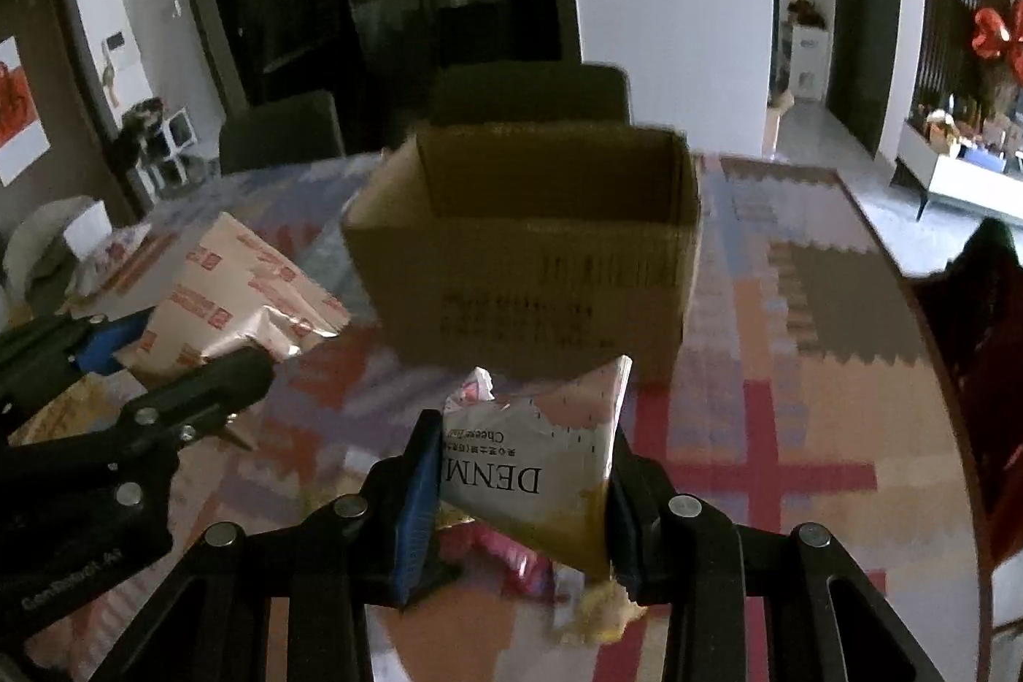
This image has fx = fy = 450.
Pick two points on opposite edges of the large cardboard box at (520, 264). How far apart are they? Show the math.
Real size ≈ 20.8 cm
Edges: (519, 375), (522, 124)
Apparent size = √((522 - 519)² + (375 - 124)²) = 251 px
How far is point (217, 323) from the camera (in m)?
0.118
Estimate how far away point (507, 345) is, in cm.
33.2
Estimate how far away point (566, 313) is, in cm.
29.2
